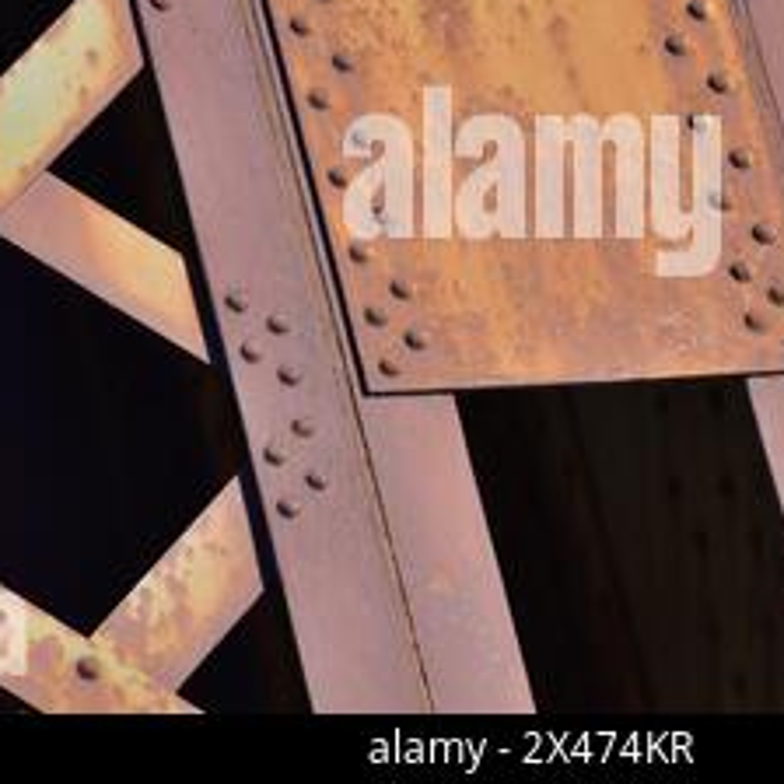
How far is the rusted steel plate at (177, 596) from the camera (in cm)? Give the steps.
Opposite edges: (241, 481), (95, 644)
Actual size ≈ 33.7 cm
Size in the image = √((241 - 95)² + (644 - 481)²) = 219 px
Focal length ≈ 4500 px
Distance = focal length · actual size / size in the image = 4500 · 33.7 / 219 = 692.5 cm
